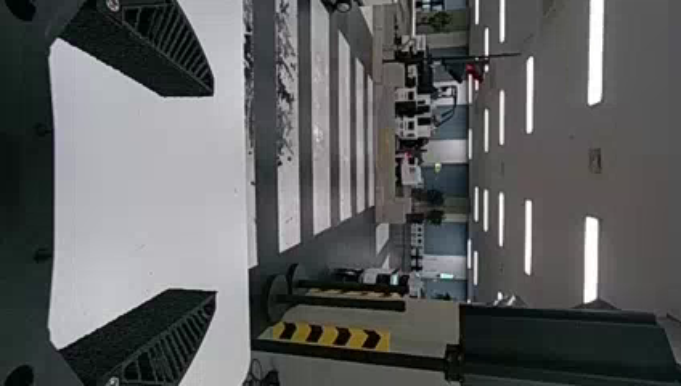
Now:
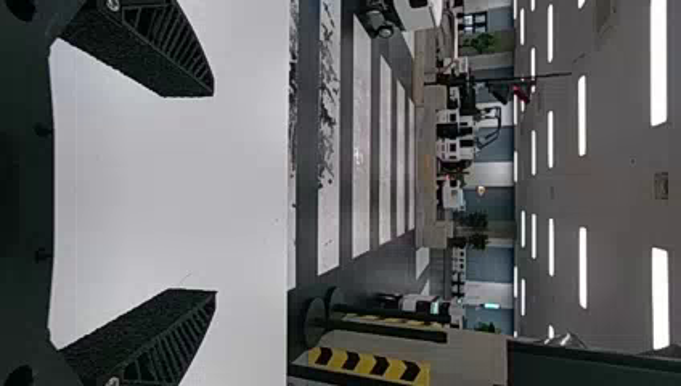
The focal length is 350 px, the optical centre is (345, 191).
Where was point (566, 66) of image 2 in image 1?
[516, 47]
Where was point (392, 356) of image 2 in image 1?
[354, 326]
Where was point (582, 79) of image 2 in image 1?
[530, 60]
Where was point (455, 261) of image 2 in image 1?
[413, 236]
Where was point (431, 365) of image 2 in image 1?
[390, 333]
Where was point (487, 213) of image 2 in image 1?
[443, 189]
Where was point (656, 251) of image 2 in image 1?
[589, 220]
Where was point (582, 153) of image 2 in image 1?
[529, 131]
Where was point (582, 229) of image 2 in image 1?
[528, 202]
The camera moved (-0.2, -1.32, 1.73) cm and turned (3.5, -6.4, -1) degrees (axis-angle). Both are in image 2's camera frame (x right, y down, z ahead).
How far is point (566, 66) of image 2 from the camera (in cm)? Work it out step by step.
Match in image 1: (516, 47)
Lens distortion: small
Without the rotation = (516, 47) rotated by (-3.5, 6.4, 1) degrees = (565, 67)
Disparity in x = 565 - 566 = -1 px, too small to triangulate
Depth: about 630.0 cm
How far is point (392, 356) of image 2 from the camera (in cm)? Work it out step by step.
Match in image 1: (354, 326)
Lens distortion: small
Without the rotation = (354, 326) rotated by (-3.5, 6.4, 1) degrees = (392, 353)
Disparity in y = 353 - 356 = -3 px, too small to triangulate
Depth: about 224.8 cm
